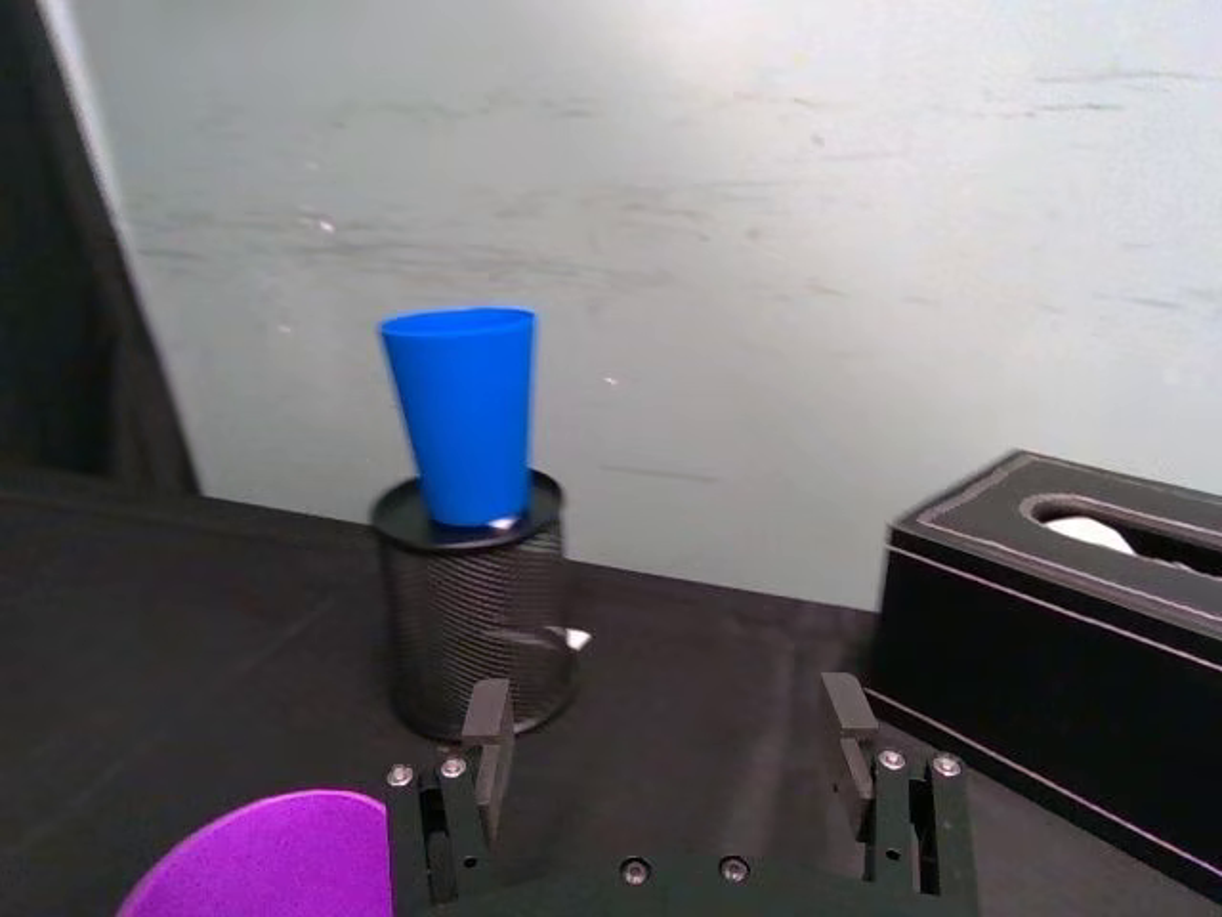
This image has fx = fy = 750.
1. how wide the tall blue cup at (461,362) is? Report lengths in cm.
4.9 cm
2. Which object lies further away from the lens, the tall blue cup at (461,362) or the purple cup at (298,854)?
the tall blue cup
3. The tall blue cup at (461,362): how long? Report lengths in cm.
9.5 cm
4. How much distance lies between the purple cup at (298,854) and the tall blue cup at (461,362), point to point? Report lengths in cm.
16.6 cm
